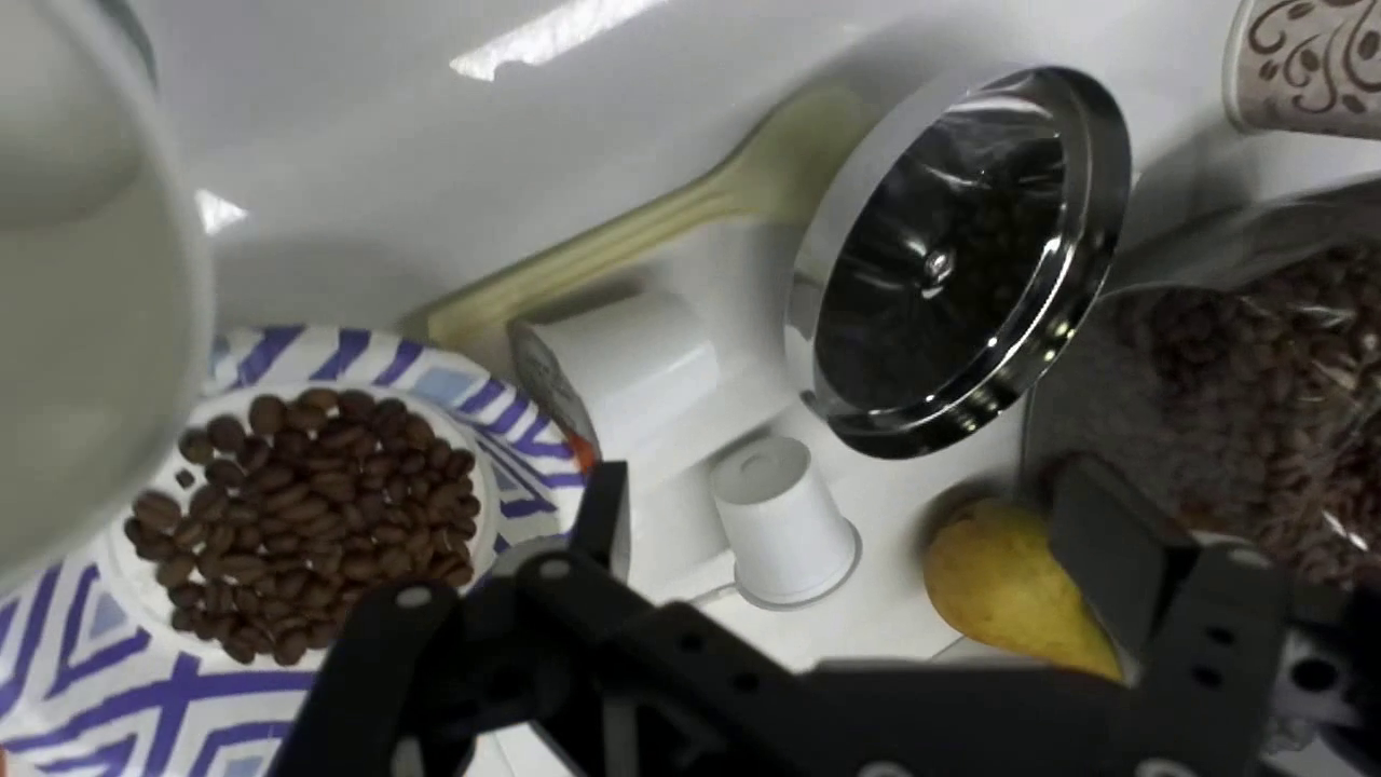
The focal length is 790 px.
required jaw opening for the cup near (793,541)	4 cm
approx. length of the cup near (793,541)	6 cm
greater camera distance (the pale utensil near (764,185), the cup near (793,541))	The cup
